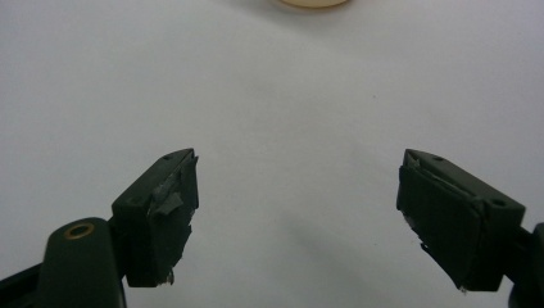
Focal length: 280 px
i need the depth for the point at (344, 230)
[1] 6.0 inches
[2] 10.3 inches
1
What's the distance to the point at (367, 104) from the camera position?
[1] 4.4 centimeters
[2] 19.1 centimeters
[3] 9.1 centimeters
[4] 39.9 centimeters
2
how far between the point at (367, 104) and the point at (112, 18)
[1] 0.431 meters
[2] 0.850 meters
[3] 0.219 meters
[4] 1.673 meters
3
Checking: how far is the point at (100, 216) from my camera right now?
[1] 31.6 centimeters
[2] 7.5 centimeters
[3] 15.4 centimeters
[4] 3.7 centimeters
3
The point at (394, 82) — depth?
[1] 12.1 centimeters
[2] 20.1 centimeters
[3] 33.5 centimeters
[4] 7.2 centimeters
2
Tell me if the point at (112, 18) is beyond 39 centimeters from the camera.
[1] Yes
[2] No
2
